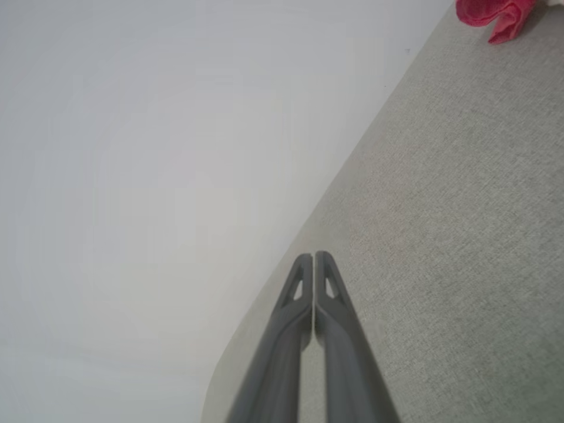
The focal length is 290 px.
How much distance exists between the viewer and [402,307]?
0.190 metres

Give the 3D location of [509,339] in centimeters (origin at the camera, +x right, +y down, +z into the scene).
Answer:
(10.7, 6.1, 12.5)

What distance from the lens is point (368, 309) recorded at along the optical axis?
221 mm

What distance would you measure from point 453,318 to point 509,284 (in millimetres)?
36

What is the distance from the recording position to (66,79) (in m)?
0.407

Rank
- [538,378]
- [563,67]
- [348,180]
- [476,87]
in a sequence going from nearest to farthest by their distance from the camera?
[538,378], [563,67], [476,87], [348,180]

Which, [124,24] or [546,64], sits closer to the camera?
[546,64]

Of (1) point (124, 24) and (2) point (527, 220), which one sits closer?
(2) point (527, 220)

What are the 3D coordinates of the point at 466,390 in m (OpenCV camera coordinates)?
(0.093, 0.090, 0.135)

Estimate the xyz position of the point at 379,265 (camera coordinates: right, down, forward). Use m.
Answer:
(0.079, 0.044, 0.227)

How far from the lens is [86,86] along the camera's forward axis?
1.356 ft

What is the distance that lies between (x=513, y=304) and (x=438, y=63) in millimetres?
245

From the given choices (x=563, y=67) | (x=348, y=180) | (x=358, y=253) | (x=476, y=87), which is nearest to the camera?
(x=563, y=67)

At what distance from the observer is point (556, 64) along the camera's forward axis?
0.148m

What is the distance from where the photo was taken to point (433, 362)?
156mm

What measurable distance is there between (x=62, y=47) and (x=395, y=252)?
47.7 centimetres

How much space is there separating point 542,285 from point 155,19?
0.475 meters

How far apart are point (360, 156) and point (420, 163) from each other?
0.420ft

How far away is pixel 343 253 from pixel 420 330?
0.398ft

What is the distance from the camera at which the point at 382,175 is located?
0.276 m

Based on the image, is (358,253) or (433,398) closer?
(433,398)

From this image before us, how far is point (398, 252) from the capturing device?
0.213m

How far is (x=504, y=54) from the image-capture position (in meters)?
0.189
